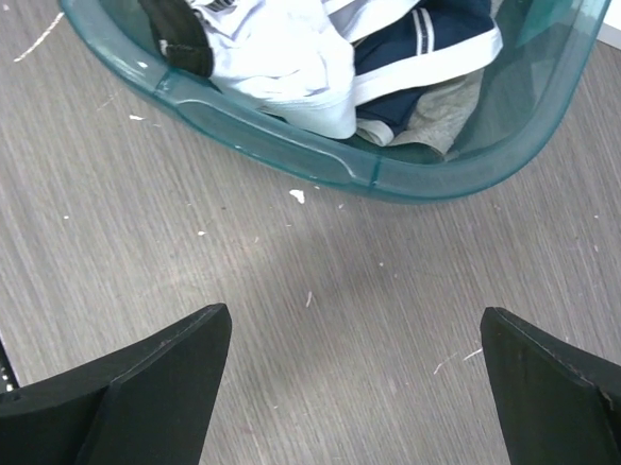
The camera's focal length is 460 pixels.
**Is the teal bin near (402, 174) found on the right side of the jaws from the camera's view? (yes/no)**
Yes.

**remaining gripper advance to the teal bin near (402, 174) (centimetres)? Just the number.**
8.3

